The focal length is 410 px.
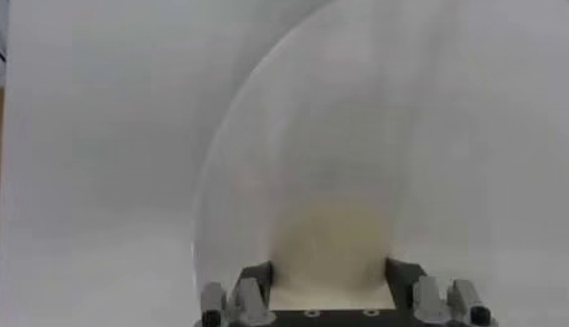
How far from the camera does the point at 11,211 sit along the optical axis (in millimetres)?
235

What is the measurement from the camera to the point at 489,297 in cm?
25.8

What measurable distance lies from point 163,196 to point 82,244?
53 millimetres

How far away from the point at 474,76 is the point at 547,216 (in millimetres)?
107

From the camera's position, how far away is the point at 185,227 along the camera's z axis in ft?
0.796

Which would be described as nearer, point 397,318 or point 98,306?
point 397,318

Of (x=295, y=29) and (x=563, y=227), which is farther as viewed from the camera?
(x=563, y=227)

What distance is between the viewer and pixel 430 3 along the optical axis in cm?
23.0

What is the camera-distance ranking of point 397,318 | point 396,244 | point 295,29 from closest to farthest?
point 397,318, point 295,29, point 396,244

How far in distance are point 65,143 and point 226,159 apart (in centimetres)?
9.1

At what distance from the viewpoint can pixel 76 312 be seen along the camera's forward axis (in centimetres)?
24.0

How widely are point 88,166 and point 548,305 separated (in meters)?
0.307

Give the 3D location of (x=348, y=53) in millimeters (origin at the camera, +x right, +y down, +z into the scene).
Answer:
(37, -62, 231)

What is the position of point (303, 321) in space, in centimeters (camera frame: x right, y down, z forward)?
(0.8, 6.3, 15.9)

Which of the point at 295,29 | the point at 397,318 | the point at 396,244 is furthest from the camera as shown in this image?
the point at 396,244

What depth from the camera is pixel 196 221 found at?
226mm

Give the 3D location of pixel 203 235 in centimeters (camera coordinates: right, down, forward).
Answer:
(-4.4, 4.0, 22.8)

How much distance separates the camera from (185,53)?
0.780 feet

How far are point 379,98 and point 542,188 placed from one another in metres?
0.127

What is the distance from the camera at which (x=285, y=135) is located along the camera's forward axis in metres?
0.235

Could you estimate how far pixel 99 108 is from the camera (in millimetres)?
236

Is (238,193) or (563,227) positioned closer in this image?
(238,193)

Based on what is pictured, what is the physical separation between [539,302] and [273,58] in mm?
238
